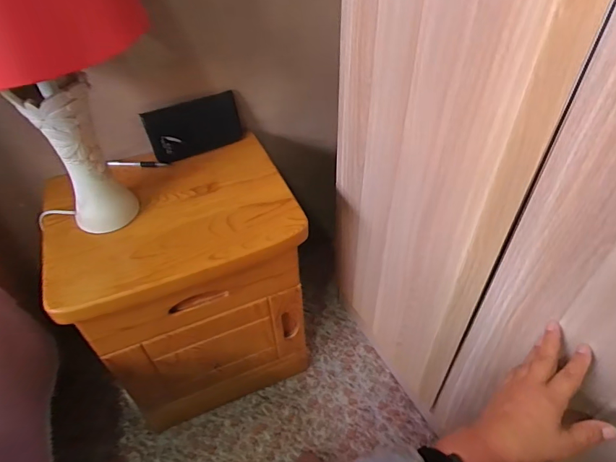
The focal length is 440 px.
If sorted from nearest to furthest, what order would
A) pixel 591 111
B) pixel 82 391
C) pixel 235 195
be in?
1. pixel 591 111
2. pixel 235 195
3. pixel 82 391

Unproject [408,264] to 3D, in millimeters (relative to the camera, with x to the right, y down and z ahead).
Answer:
(172, 57, 744)

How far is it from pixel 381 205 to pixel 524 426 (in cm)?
41.1

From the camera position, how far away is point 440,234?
2.081 ft

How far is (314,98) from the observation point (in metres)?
1.03

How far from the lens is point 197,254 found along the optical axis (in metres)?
0.66

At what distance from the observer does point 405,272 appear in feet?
2.51

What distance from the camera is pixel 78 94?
57.9 cm

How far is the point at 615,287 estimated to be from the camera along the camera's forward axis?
417mm

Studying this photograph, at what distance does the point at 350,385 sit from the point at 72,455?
0.62 meters

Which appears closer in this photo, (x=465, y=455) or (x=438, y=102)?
(x=465, y=455)

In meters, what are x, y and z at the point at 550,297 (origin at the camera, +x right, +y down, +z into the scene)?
(0.275, 0.076, 0.495)

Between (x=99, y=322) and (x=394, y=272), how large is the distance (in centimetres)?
49.8

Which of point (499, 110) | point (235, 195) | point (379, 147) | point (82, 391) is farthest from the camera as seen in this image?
point (82, 391)

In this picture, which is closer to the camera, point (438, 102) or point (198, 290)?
point (438, 102)

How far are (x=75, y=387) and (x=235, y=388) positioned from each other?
0.32m

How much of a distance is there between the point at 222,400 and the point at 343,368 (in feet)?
0.94

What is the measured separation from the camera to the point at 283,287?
31.77 inches

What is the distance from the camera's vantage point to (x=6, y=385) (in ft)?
2.41

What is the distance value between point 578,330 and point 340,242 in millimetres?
570

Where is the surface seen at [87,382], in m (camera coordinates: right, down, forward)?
(-0.453, 0.312, 0.898)

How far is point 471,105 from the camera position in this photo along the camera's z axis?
49.6 centimetres

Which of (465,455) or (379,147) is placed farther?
(379,147)
